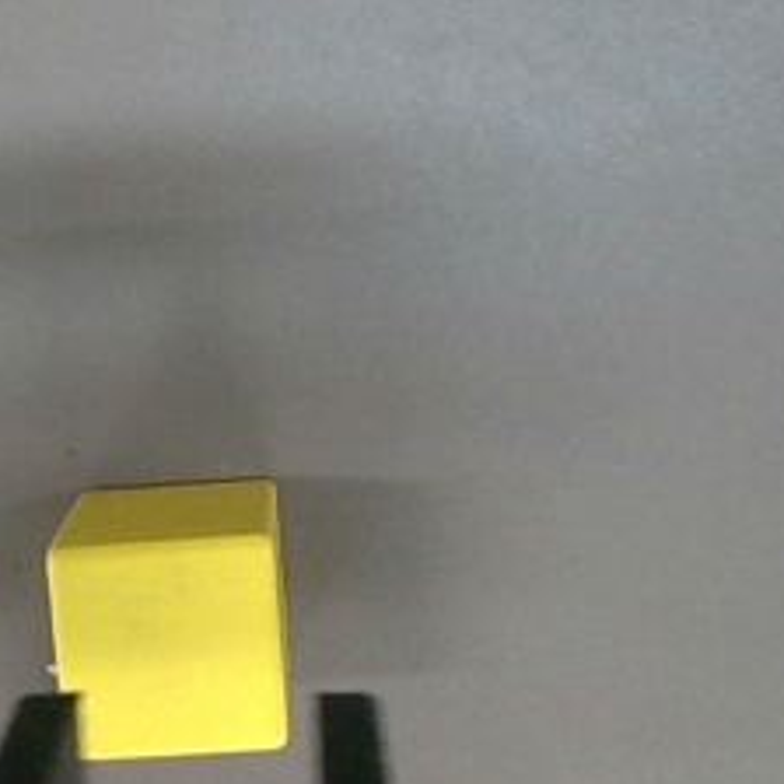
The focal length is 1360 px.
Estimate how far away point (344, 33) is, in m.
0.33
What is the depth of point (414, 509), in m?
0.34
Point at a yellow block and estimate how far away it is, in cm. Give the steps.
Position in the image: (162, 568)
Edges: (159, 489), (175, 755)
Size in pixels = √((175 - 159)² + (755 - 489)²) = 266 px
Actual size ≈ 6.1 cm
Depth = focal length × actual size / size in pixels = 1360 × 6.1 / 266 = 31.2 cm
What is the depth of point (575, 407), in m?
0.33
